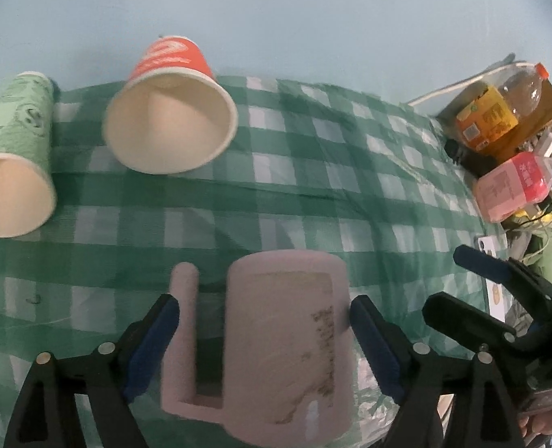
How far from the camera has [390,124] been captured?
30.2 centimetres

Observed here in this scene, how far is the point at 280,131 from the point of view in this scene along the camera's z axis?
0.227m

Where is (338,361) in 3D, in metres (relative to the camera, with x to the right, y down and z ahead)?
(0.029, 0.062, 0.098)

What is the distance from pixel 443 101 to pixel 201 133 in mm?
431

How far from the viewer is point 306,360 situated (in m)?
0.094

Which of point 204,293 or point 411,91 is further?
point 411,91

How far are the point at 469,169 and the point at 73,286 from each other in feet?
1.823

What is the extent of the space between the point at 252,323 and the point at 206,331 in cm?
6.1

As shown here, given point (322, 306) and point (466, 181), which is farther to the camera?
point (466, 181)

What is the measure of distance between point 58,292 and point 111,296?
4.4cm

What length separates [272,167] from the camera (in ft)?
0.686

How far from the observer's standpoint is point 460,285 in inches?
9.64

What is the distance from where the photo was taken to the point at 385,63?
258 mm

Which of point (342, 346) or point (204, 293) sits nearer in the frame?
point (342, 346)

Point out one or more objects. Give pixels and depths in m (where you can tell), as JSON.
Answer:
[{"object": "green checked cloth", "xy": [306, 166], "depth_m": 0.222}, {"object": "orange paper cup", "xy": [172, 109], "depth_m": 0.170}, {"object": "green paper cup", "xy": [9, 174]}, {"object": "pink mug", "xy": [289, 344], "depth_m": 0.097}, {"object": "pink carton", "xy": [512, 186]}]

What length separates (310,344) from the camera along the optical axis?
9.8cm

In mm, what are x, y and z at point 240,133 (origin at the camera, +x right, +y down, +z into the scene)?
(-31, -81, 212)

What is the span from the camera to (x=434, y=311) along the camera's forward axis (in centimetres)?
9.7
